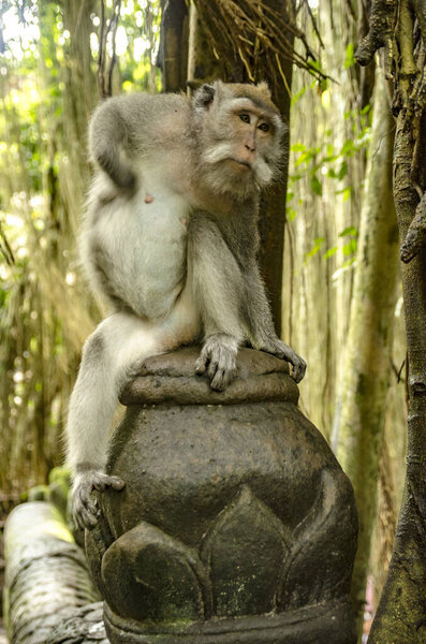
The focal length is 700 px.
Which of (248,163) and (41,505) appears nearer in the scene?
(248,163)

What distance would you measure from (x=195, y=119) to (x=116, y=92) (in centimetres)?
156

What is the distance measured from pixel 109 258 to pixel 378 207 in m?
1.33

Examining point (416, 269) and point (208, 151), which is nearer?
point (416, 269)

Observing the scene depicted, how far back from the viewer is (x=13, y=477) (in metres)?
6.66

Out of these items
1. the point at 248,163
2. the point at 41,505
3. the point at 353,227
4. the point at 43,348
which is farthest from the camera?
the point at 43,348

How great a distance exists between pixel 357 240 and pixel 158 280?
157 cm

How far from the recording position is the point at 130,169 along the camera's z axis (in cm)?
238

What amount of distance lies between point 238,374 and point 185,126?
1.00 metres

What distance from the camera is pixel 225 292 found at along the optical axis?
2275 millimetres

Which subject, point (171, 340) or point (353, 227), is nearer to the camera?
point (171, 340)

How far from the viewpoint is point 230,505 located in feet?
5.70

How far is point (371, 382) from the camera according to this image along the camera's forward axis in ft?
10.5

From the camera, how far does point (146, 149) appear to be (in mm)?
2408

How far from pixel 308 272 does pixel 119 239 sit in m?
2.08

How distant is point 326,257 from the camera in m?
4.02

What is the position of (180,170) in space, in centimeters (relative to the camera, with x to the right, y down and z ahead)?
(-11, -52, 241)

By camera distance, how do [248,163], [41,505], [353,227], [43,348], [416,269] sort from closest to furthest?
[416,269] → [248,163] → [353,227] → [41,505] → [43,348]

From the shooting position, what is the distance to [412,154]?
1.66m

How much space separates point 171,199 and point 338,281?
70.3 inches

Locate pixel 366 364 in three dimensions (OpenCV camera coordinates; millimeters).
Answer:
(696, 192, 3191)

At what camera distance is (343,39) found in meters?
3.74

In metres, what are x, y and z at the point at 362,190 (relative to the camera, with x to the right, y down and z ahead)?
(0.83, -0.73, 3.91)
